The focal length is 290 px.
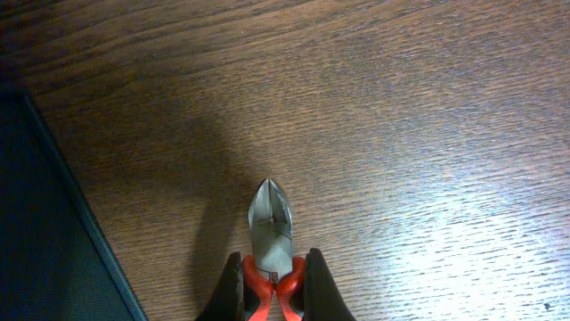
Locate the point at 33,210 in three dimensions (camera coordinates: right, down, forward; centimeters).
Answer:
(-9.0, 1.8, 10.3)

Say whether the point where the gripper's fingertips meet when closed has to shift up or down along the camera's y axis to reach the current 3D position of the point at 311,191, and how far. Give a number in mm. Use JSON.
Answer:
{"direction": "up", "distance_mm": 22}

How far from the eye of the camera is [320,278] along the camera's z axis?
0.238ft

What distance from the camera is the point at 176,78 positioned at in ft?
0.365

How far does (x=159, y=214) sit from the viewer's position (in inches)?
4.89

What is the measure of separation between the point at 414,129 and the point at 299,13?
62 millimetres

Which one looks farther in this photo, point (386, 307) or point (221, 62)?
point (386, 307)

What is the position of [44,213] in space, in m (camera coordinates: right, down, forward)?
(-0.088, 0.020, 0.106)

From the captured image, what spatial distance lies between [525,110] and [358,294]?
101mm

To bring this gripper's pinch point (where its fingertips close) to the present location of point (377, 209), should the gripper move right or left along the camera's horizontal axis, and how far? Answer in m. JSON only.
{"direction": "right", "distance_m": 0.040}

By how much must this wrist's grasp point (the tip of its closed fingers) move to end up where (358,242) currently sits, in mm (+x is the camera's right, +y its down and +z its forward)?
(33, 1, 29)

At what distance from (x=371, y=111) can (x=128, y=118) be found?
3.79 inches

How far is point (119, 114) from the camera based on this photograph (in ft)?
0.378

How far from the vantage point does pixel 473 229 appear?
120 millimetres

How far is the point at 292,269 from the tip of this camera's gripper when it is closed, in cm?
1.7

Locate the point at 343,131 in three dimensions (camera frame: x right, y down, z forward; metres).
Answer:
(0.024, -0.011, 0.113)

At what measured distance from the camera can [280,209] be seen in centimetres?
8.5

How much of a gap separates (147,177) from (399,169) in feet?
0.340

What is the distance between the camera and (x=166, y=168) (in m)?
0.119

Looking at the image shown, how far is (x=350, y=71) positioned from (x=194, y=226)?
9.0cm

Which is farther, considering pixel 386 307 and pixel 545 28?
pixel 386 307

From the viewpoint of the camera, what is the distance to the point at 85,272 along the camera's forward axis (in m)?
0.117

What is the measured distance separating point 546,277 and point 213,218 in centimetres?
14.6

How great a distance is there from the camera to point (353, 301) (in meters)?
0.130
